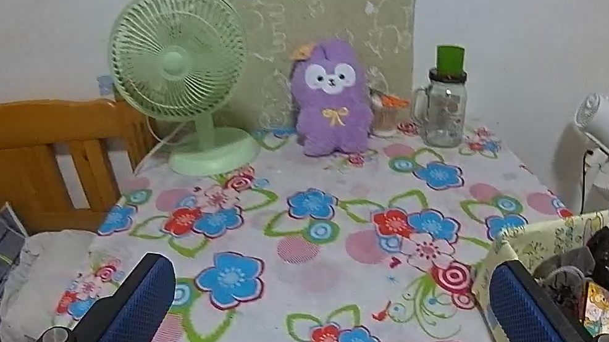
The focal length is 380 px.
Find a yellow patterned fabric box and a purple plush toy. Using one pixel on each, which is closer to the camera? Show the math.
Yellow patterned fabric box: at (512, 242), depth ≈ 32.8 cm
Purple plush toy: at (333, 105), depth ≈ 67.1 cm
Comparison: 32.8 < 67.1
Answer: yellow patterned fabric box
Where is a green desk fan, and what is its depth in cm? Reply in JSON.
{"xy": [184, 76], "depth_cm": 51.3}
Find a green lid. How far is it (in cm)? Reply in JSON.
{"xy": [449, 60], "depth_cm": 64.5}
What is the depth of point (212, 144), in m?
0.68
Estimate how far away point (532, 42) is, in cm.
77.9
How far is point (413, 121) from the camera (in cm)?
81.7
